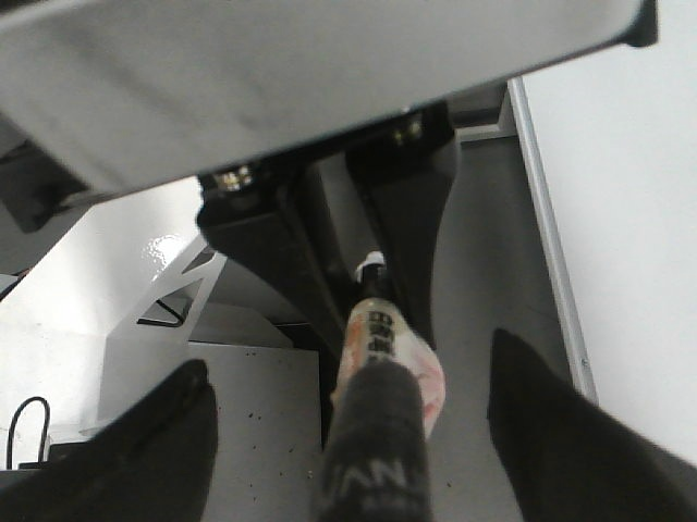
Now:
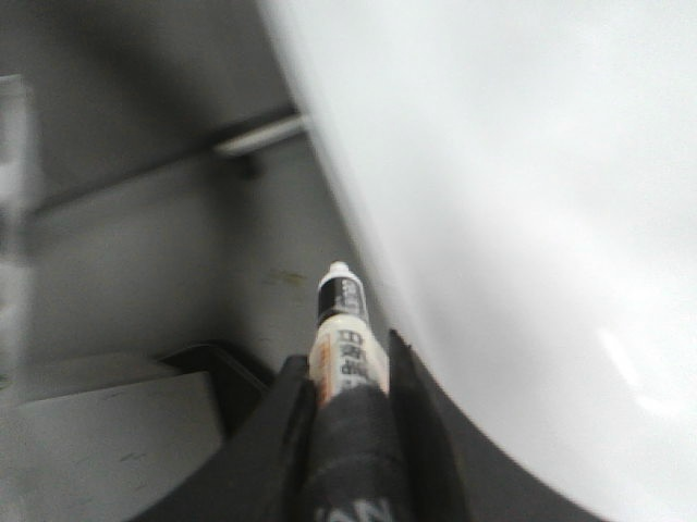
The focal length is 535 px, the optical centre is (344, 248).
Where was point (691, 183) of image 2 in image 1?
out of view
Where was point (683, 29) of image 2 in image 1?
out of view
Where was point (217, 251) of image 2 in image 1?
[347, 239]
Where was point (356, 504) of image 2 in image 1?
on the gripper
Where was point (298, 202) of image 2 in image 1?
hidden
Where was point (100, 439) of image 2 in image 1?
[229, 395]
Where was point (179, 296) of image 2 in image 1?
hidden
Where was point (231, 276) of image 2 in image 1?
[354, 267]
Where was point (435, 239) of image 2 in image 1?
[661, 337]
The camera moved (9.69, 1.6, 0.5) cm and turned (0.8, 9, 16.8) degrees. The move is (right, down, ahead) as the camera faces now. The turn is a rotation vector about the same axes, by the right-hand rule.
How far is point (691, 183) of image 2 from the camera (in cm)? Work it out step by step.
In image 1: out of view, so can't triangulate
Depth by eye ≈ 24.6 cm
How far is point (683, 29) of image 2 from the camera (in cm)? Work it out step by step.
In image 1: out of view, so can't triangulate
Depth by eye ≈ 24.6 cm
